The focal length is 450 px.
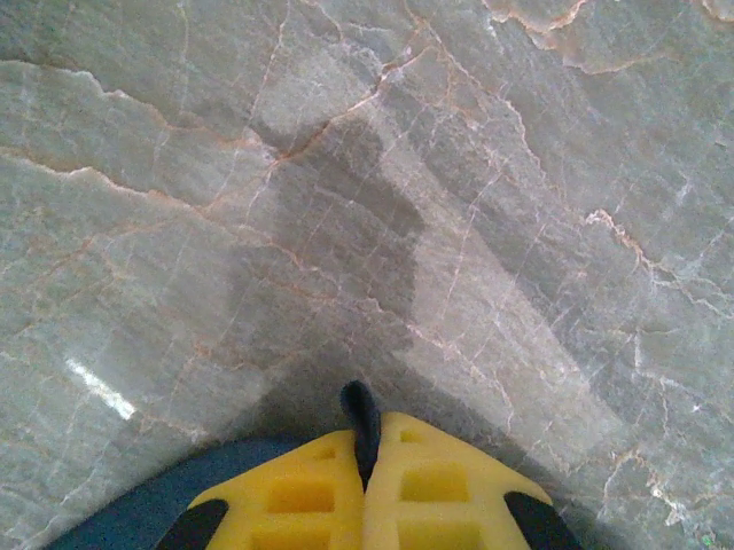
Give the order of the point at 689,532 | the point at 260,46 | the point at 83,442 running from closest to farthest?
the point at 260,46, the point at 83,442, the point at 689,532

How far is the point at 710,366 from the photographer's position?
5.44 inches

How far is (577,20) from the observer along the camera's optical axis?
112 mm

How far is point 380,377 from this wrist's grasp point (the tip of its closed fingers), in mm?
37

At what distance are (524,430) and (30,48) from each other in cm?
16.5

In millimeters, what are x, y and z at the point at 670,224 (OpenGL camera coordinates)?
(87, 15, -126)

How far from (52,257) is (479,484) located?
11.4cm

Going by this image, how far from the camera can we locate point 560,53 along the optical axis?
11.3cm

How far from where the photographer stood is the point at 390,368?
0.129 m

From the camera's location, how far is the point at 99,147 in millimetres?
109

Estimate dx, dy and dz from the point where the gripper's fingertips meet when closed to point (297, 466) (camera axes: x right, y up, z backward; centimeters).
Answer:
(-1.2, 0.4, 2.1)

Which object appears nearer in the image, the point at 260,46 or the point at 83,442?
the point at 260,46

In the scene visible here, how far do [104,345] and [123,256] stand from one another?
0.026m

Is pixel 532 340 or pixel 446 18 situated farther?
pixel 532 340

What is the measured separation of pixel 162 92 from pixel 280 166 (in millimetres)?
33

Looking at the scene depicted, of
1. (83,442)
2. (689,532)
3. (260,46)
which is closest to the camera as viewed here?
(260,46)

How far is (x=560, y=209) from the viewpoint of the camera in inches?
4.82

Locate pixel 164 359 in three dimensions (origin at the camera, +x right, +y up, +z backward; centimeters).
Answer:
(-5.4, -2.3, -12.3)

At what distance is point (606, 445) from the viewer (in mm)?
142

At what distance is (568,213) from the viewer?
4.84 inches

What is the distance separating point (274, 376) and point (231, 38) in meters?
0.087

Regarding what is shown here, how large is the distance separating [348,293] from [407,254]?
1.9 centimetres

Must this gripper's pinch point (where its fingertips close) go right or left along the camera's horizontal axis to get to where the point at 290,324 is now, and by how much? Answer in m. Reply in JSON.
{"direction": "left", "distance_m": 0.021}

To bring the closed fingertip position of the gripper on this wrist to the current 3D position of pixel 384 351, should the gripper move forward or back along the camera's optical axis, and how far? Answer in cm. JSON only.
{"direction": "forward", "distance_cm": 3.4}

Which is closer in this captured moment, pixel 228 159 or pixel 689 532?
pixel 228 159

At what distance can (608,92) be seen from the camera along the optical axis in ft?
0.382

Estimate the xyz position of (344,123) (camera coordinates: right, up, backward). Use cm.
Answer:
(-0.4, 3.8, -11.3)
